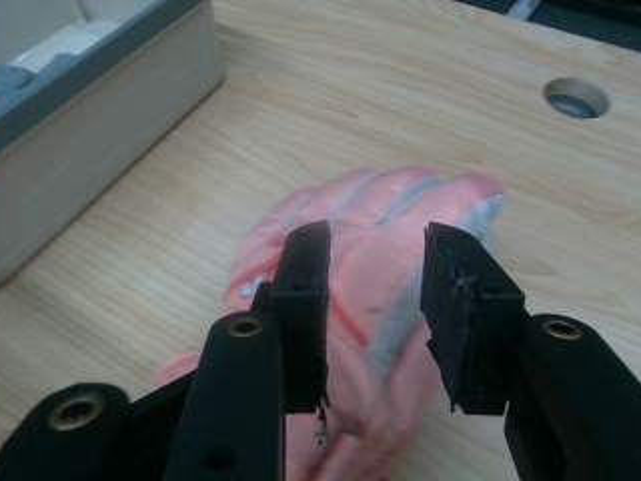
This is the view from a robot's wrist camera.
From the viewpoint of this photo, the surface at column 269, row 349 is 66 millimetres away.
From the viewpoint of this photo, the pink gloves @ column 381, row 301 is 151 millimetres away.
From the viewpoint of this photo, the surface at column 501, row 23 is 395 millimetres away.
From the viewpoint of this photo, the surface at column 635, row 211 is 273 millimetres away.
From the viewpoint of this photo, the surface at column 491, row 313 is 74 millimetres away.
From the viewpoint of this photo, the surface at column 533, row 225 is 271 millimetres away.
